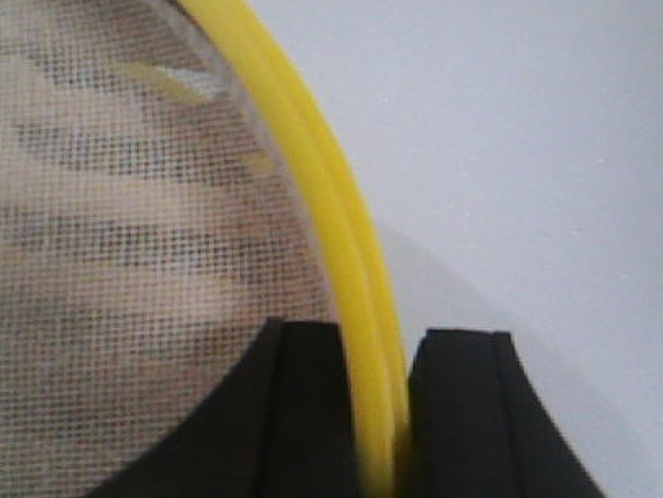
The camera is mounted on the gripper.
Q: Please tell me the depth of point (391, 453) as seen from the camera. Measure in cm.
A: Approximately 9.5 cm
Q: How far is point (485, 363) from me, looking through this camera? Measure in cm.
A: Approximately 10.6 cm
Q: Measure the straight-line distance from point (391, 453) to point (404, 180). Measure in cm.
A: Approximately 17.3 cm
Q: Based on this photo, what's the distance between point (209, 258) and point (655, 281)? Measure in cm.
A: Approximately 15.6 cm
